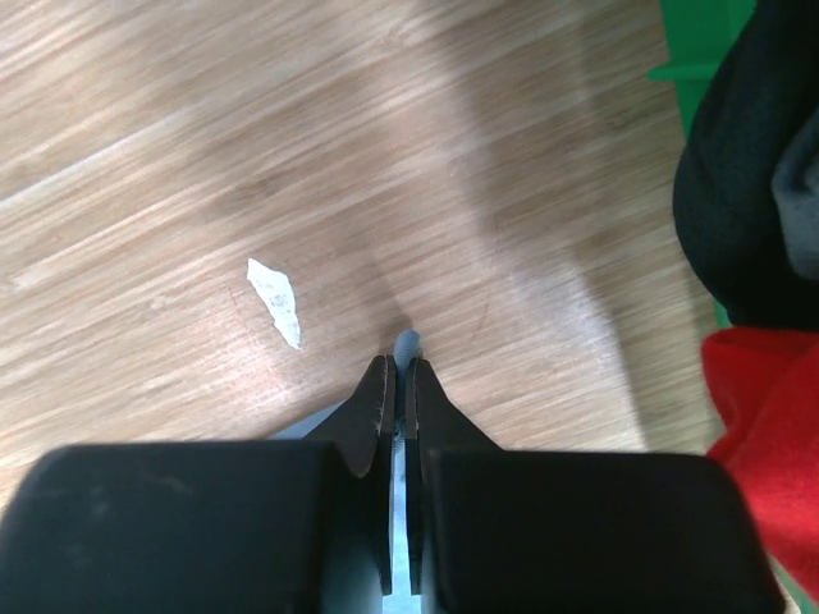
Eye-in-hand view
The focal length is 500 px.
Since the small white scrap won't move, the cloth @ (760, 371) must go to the left in the image to meet it.
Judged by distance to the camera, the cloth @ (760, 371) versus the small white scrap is closer.
